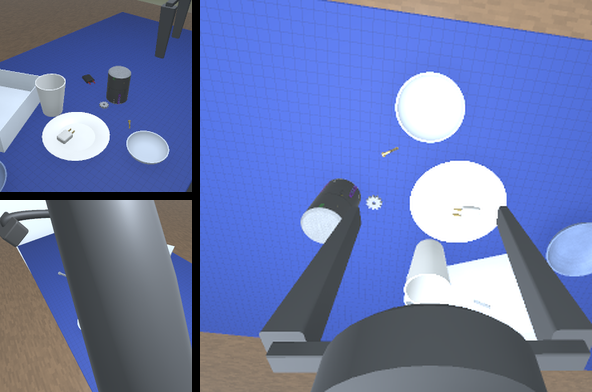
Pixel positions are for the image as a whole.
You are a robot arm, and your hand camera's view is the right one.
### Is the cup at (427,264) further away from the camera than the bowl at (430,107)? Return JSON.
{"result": true}

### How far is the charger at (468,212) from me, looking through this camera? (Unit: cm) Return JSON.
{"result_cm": 52.4}

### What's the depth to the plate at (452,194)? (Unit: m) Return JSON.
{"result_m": 0.526}

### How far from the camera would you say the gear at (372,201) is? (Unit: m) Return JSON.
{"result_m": 0.557}

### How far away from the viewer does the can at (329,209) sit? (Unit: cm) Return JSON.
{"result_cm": 45.8}

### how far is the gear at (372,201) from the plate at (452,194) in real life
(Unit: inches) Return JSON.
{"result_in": 6.3}

